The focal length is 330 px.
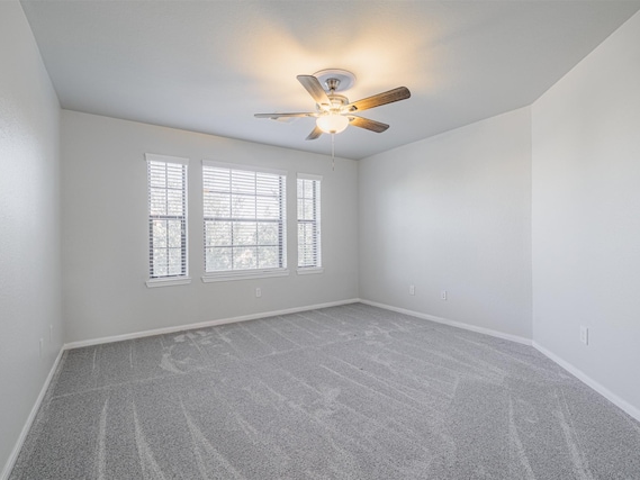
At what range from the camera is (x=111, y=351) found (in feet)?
11.3

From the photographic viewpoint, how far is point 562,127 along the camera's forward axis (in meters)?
3.03

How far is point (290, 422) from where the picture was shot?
83.8 inches

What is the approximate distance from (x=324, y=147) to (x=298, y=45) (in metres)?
2.74

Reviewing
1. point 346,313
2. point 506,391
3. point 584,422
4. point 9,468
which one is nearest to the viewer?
point 9,468

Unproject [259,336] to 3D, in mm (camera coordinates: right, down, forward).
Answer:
(-717, 1140, 3927)

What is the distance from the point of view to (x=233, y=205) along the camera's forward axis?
4661mm

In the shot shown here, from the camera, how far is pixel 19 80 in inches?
78.0

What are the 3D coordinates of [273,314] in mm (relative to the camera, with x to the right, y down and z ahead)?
(-686, 1100, 4943)

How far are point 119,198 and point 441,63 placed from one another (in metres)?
3.61

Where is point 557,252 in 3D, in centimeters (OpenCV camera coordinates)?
(220, 12, 312)

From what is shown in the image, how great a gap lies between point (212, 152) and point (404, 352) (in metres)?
3.42

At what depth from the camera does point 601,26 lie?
226cm

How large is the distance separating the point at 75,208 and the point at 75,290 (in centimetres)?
89

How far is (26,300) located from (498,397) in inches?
128

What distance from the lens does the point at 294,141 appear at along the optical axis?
15.5ft

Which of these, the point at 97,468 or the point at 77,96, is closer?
the point at 97,468

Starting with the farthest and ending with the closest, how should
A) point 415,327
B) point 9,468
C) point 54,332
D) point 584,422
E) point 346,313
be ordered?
point 346,313
point 415,327
point 54,332
point 584,422
point 9,468

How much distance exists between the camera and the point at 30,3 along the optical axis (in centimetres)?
198

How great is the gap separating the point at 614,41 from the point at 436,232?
8.64 feet

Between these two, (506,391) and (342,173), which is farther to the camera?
(342,173)

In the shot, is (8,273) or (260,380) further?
(260,380)

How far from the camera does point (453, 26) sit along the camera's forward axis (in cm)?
222
